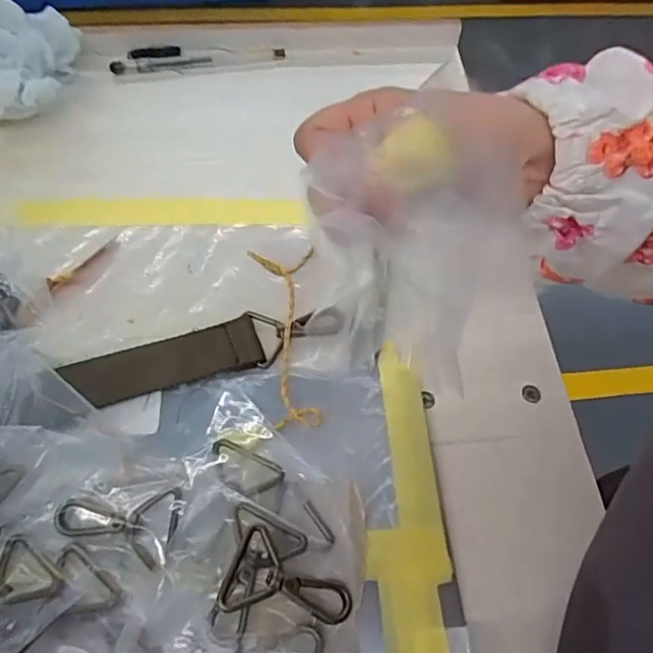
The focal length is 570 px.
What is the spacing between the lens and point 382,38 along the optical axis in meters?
0.516

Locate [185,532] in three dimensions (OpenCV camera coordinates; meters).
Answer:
(-0.073, 0.107, 0.298)

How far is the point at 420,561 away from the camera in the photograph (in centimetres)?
31.0

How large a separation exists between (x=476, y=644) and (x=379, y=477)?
9.5cm

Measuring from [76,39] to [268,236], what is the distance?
0.243 meters

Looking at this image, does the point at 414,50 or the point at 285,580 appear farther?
the point at 414,50

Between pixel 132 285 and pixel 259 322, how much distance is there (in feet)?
0.301

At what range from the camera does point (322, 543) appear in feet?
0.984

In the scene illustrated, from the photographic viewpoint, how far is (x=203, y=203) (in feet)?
1.398

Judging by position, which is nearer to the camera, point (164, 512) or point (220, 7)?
point (164, 512)

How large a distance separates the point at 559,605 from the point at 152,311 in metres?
0.296

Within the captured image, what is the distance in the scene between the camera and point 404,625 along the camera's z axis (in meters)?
0.292

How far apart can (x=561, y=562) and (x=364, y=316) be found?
17.6 cm

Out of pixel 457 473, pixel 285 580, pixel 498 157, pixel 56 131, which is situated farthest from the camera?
pixel 56 131

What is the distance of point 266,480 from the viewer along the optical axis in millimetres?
313

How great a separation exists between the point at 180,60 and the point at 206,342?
276 mm

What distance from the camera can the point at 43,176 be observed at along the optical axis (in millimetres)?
441

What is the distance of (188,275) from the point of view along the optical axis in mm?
393

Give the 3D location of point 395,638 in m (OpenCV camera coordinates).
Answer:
(0.035, 0.157, 0.288)

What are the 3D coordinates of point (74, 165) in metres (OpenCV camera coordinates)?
(-0.199, -0.128, 0.453)

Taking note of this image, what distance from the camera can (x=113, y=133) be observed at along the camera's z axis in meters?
0.470

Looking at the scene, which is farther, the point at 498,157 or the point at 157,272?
the point at 157,272

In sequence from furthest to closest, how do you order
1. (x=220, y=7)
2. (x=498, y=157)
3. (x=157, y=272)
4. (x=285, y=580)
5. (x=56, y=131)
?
(x=220, y=7) → (x=56, y=131) → (x=157, y=272) → (x=285, y=580) → (x=498, y=157)
